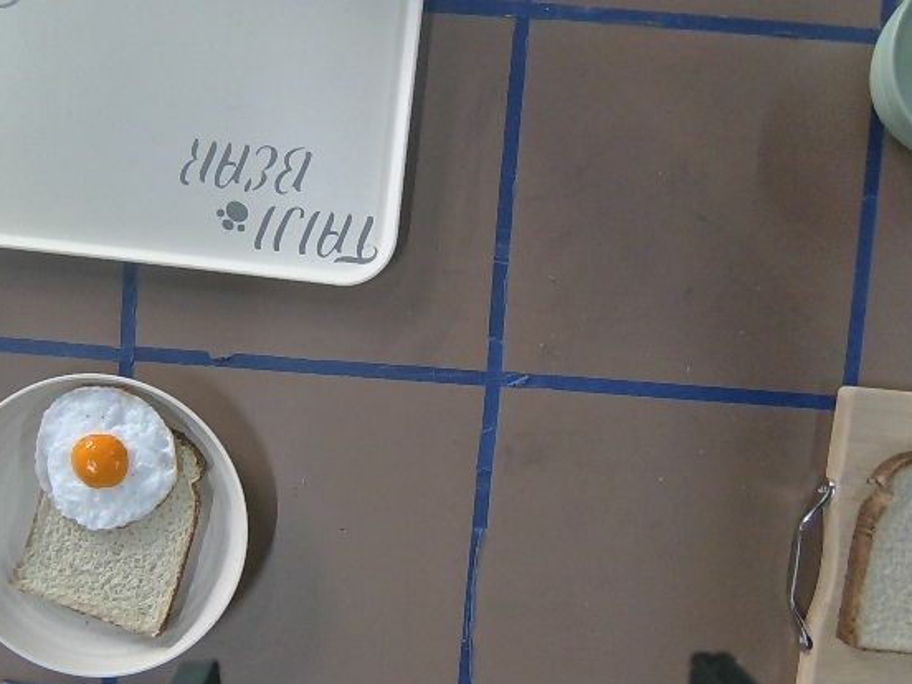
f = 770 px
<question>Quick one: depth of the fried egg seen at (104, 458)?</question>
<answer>Approx. 48.0 cm.</answer>
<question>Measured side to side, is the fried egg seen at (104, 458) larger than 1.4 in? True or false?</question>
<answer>True.</answer>
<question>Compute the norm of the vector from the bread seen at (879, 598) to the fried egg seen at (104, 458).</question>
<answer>Approx. 50.0 cm.</answer>
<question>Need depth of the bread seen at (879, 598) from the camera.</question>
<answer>Approx. 49.0 cm.</answer>
